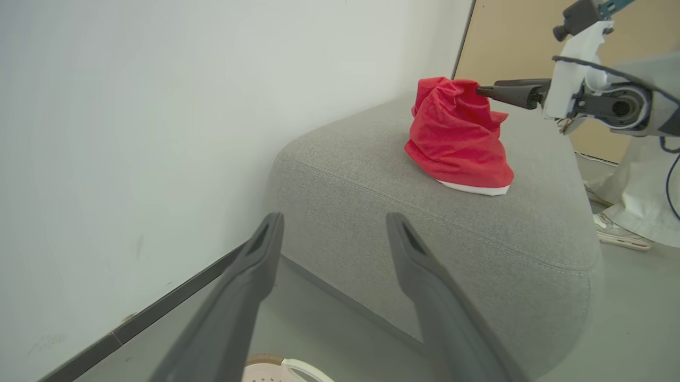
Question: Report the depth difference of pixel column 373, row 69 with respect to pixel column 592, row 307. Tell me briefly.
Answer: 0.518 meters farther.

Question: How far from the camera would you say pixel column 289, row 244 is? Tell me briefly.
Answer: Around 0.506 meters.

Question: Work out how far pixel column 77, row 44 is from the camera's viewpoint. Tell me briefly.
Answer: Close to 0.279 meters.

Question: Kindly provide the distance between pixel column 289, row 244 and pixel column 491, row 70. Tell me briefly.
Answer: Looks like 1.526 meters.

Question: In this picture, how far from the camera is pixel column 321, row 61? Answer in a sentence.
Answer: It's about 0.615 meters away.

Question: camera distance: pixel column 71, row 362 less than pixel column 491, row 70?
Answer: yes

